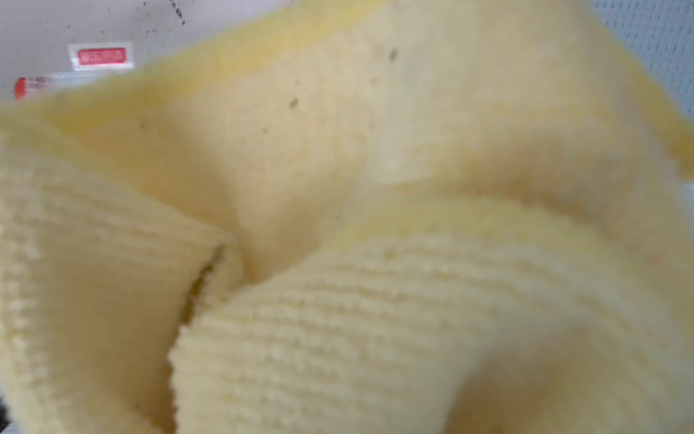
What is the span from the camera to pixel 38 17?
362 millimetres

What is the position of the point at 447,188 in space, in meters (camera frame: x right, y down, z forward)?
(0.012, -0.003, 0.064)

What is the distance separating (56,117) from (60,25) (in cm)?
35.4

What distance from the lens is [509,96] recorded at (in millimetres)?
62

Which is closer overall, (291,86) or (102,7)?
(291,86)

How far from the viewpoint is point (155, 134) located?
0.235ft

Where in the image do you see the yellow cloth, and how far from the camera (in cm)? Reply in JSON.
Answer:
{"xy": [353, 300], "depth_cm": 5.6}

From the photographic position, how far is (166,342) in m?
0.07

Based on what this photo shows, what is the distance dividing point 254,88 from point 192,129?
11 millimetres

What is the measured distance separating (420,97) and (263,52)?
2.3 cm

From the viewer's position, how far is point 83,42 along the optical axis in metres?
0.34

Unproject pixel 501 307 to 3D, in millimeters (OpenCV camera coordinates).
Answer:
(17, 10, 56)

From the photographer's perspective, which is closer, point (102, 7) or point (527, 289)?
point (527, 289)

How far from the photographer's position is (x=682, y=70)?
0.22m

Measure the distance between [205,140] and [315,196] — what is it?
0.02m

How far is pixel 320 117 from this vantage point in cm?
7.2

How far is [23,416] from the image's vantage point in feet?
0.18
